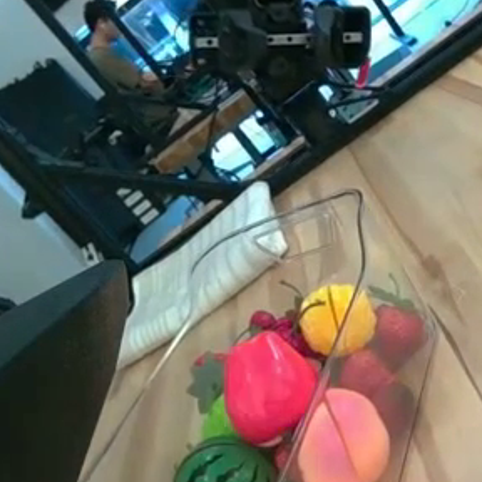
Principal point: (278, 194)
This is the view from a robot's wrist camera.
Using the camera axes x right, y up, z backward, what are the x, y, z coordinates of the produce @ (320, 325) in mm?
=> (28, -85, -340)
